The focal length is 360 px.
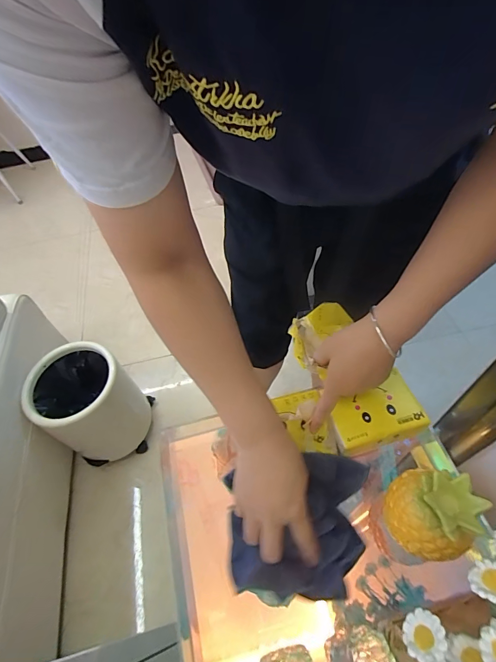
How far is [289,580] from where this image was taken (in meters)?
0.40

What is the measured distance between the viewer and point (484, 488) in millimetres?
396

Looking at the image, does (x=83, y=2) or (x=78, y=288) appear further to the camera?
(x=78, y=288)

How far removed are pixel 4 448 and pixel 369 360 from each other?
32.45 inches

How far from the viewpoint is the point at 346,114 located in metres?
0.21

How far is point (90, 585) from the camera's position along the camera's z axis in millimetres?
938

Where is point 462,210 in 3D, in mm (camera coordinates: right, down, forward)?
(198, -111, 328)

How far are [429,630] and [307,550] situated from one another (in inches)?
7.38

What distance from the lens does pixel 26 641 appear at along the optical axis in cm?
75.5

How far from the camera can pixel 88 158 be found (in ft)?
0.75

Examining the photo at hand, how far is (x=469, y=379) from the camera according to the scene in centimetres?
115.1

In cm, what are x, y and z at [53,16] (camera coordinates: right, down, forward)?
(-8.8, -14.2, 16.1)

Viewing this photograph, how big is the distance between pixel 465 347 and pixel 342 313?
2.798ft

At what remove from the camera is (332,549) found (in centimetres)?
40.8

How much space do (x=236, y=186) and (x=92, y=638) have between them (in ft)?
3.62

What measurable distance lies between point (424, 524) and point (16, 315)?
3.324 ft

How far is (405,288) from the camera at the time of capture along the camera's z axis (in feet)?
1.21

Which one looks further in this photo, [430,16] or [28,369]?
[28,369]

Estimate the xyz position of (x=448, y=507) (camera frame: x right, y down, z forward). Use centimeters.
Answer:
(20.1, 17.7, 35.7)

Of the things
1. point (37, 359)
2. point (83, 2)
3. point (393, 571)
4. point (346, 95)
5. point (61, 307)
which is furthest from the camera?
point (61, 307)

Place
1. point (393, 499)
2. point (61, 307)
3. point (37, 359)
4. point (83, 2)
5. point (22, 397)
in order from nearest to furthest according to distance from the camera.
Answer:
1. point (83, 2)
2. point (393, 499)
3. point (22, 397)
4. point (37, 359)
5. point (61, 307)

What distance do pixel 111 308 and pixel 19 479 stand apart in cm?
80.3

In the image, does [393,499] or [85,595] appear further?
[85,595]
